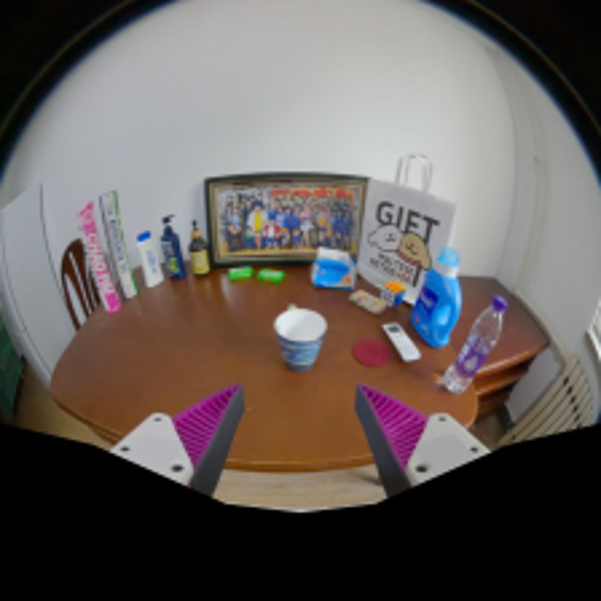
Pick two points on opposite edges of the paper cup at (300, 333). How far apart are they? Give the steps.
Actual size ≈ 12.0 cm
Endpoints: (300, 309), (300, 368)
Size in pixels = 368 - 309 = 59 px
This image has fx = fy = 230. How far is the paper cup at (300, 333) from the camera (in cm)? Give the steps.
Distance from the camera = focal length * actual size / size in pixels = 230 * 12.0 / 59 = 46.8 cm
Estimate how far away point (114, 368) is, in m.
0.424
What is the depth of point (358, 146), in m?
0.708
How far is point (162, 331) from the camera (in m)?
0.555
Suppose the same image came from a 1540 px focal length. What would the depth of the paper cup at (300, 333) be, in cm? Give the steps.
Distance from the camera = focal length * actual size / size in pixels = 1540 * 12.0 / 59 = 313.2 cm
